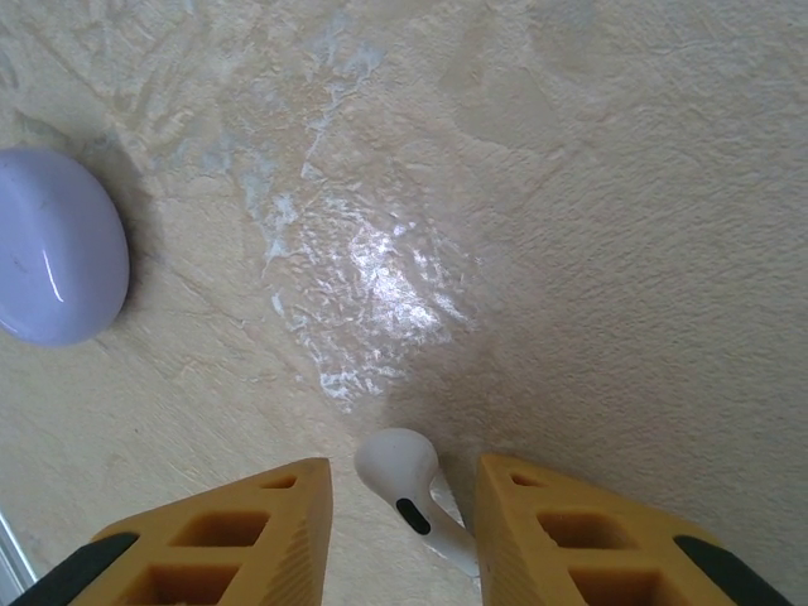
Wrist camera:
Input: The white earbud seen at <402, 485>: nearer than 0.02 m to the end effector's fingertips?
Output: Yes
